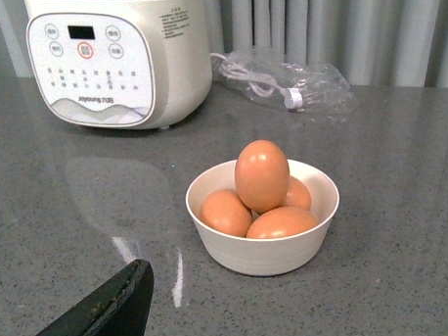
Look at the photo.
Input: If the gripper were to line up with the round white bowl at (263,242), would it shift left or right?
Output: left
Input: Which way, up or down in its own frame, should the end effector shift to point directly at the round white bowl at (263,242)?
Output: down
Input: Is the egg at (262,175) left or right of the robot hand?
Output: left
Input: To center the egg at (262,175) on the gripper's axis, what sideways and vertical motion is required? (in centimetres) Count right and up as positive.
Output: [-1.5, -6.7]
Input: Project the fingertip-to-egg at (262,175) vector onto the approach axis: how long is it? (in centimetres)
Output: 17.1
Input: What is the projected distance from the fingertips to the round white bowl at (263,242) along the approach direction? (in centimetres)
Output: 12.8
